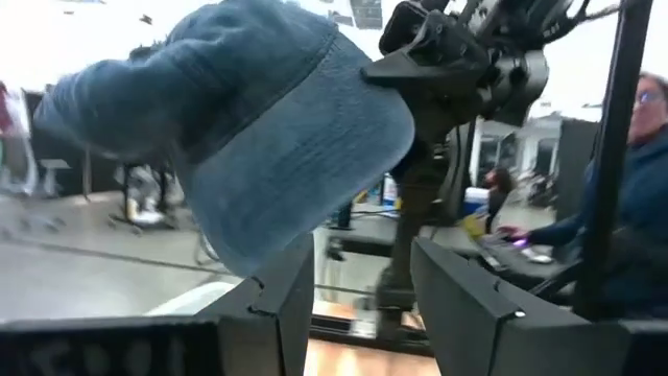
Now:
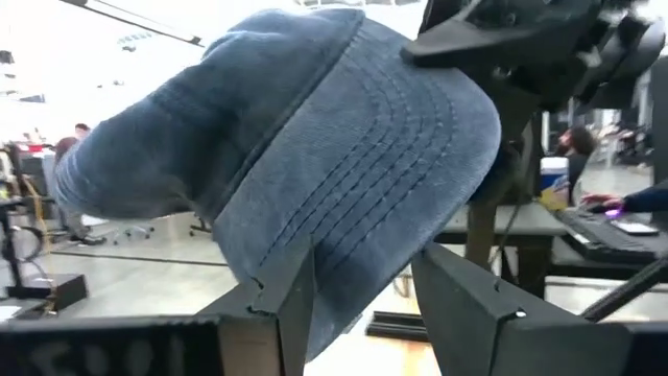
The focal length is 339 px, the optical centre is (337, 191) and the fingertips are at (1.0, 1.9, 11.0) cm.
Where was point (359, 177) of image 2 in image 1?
[324, 148]
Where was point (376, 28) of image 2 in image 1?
[346, 45]
